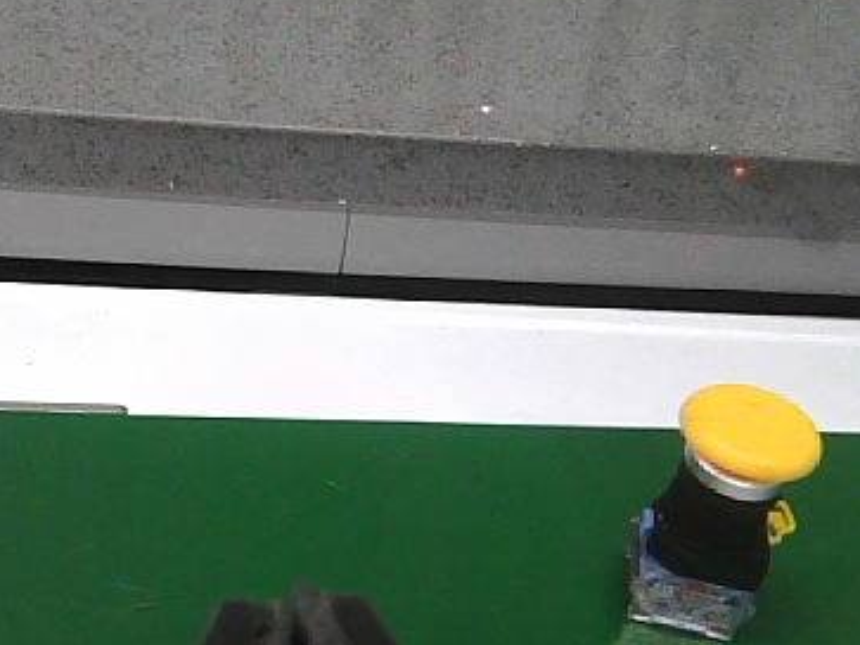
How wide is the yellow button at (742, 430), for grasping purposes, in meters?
About 0.037 meters.
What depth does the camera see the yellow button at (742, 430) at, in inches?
About 13.2 inches.
